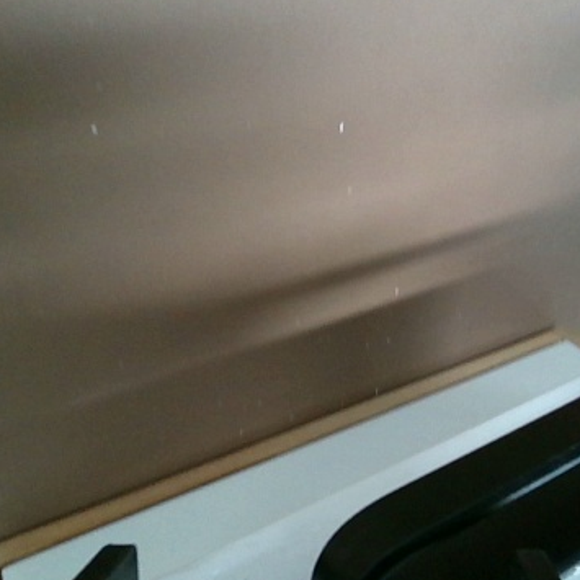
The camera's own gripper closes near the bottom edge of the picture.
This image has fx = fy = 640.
image from the wrist: is it up or down to get on the handle @ [557, 448]
Up
Sideways, where's the handle @ [557, 448] compared to the fingertips?
5.9 cm to the right
For this image, determine the depth of the handle @ [557, 448].
Roughly 15.7 cm
